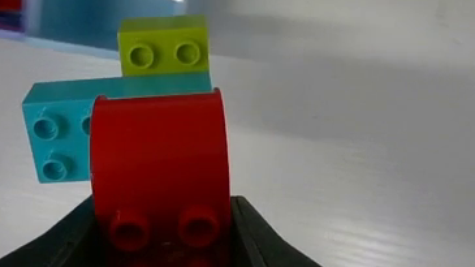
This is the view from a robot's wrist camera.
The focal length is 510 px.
> If pixel size alone were used to judge real size, would that method underestimate or overestimate the red curved plastic brick located at (159, 147) relative to the yellow-green brick located at (168, 44)?
Overestimate.
> Facing the lens head-on, would the red curved plastic brick located at (159, 147) be off to your left or right?
Right.
> Which side of the image is free of the red curved plastic brick located at (159, 147), right or left?
Right.
> If this photo were converted to a disparity image with closer points shown lighter, which would be darker, the yellow-green brick located at (168, 44) or the red curved plastic brick located at (159, 147)?
The yellow-green brick.
